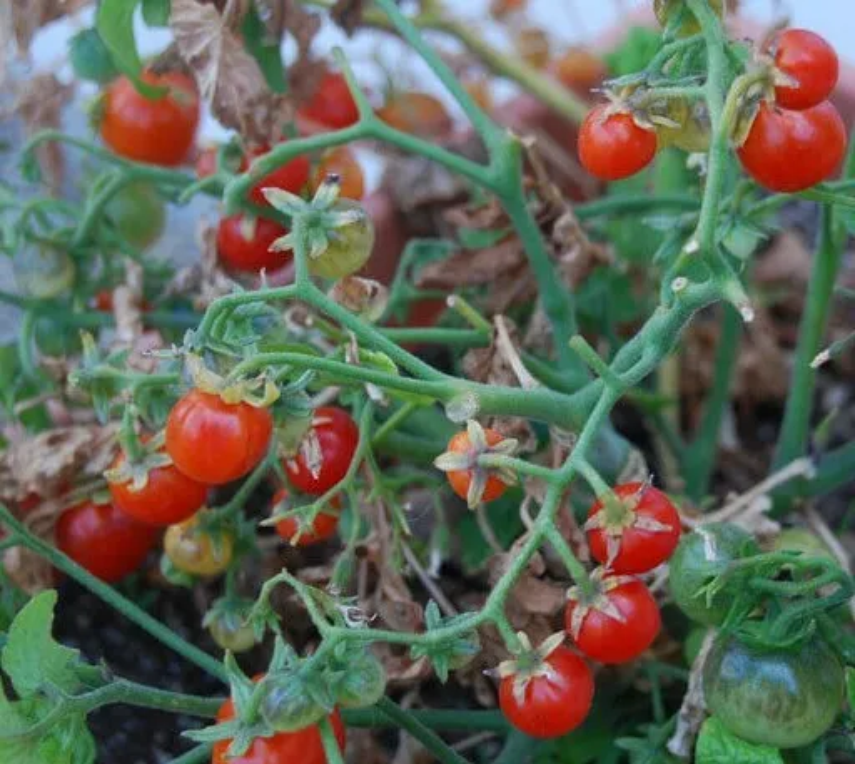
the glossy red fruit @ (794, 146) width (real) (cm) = 1.9
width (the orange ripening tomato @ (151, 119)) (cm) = 2.2
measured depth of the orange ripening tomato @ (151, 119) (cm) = 49.5
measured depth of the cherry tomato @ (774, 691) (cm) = 39.3
